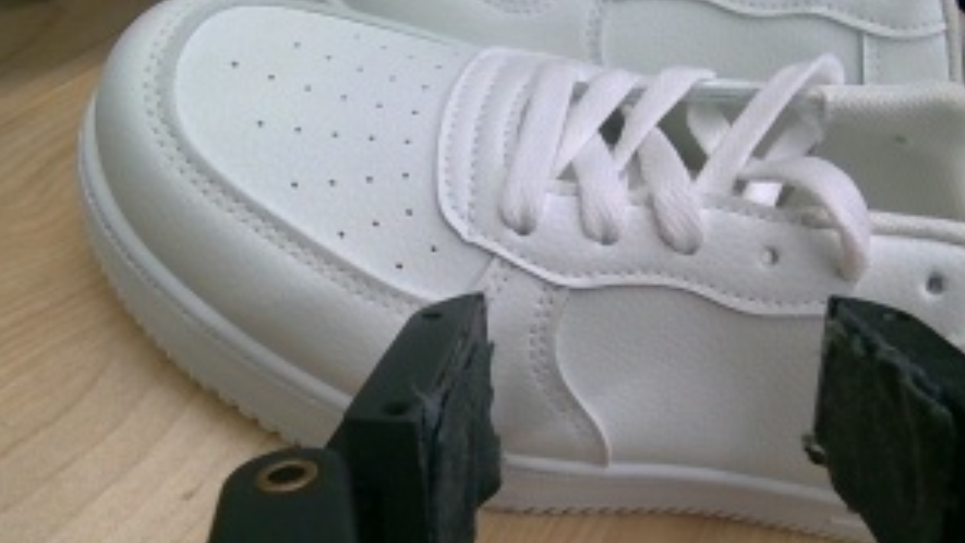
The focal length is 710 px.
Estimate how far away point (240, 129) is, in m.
0.125
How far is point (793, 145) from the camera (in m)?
0.146
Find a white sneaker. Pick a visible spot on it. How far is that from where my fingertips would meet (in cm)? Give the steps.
Where the fingertips would meet: at (649, 353), depth ≈ 11.2 cm
White sneaker: at (348, 168), depth ≈ 12.9 cm
Ahead = object depth - fingertip depth = 12.9 - 11.2 = 1.7 cm
Right of the fingertips ≈ -5.3 cm
Down from the fingertips ≈ -3.3 cm
Total distance = √(ahead² + right² + down²) = √(1.7² + (-5.3)² + (-3.3)²) = 6.5 cm
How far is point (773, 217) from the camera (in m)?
0.129
